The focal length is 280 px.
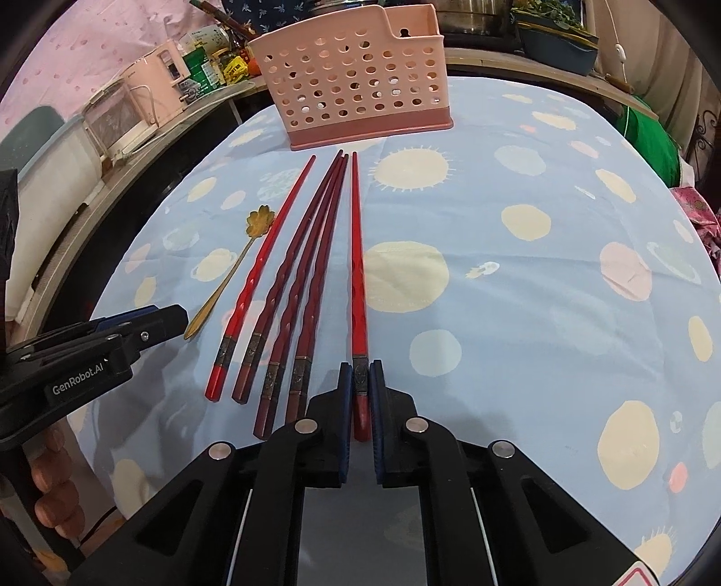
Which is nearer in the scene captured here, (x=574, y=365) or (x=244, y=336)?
(x=574, y=365)

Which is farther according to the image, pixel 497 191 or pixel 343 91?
pixel 343 91

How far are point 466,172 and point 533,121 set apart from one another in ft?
0.556

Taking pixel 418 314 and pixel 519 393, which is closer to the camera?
pixel 519 393

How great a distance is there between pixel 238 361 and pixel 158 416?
7.6cm

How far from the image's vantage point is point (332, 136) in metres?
0.263

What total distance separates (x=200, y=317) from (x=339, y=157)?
0.188 meters

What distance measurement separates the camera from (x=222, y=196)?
26.0 centimetres

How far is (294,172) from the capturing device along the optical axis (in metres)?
0.248

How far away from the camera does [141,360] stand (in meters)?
0.165

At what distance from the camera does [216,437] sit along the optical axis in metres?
0.124

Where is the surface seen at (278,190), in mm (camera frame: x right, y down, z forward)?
(-78, -104, 235)

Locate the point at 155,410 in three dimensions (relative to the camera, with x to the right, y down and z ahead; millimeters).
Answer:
(-140, 72, 140)

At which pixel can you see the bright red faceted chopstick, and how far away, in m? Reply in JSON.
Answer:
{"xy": [357, 271], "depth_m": 0.159}

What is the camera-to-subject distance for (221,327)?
16.4 cm

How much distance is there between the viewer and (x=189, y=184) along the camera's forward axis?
0.316 metres

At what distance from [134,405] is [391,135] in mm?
333

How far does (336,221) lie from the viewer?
19.2cm
